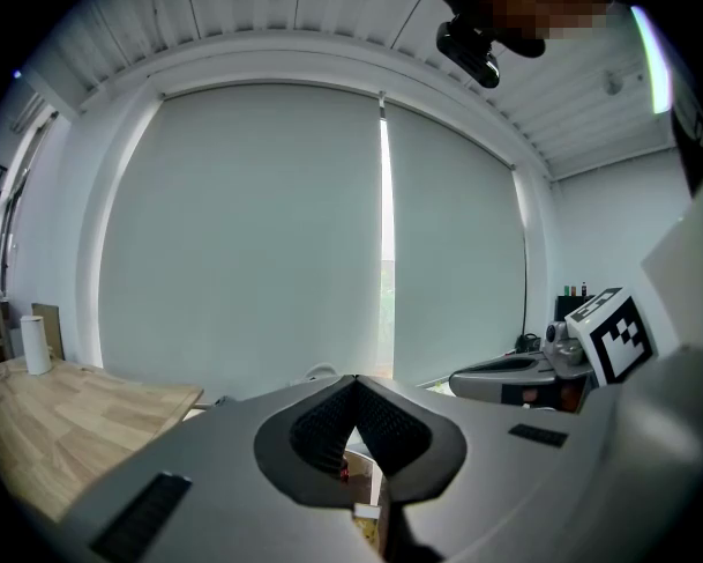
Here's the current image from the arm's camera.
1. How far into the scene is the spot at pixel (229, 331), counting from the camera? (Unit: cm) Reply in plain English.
71.0 cm, roughly.
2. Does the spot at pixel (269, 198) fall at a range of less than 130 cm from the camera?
Yes.
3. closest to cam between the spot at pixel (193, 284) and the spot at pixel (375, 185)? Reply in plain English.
The spot at pixel (193, 284) is the nearer one.
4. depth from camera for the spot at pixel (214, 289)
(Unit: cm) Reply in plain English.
Looks like 69.6 cm.
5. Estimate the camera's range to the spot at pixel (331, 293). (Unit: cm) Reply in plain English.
Approximately 86.7 cm.
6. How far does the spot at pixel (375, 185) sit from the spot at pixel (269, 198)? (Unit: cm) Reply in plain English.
My estimate is 58.8 cm.
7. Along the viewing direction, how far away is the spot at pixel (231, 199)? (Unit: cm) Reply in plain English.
The spot at pixel (231, 199) sits about 72.4 cm away.
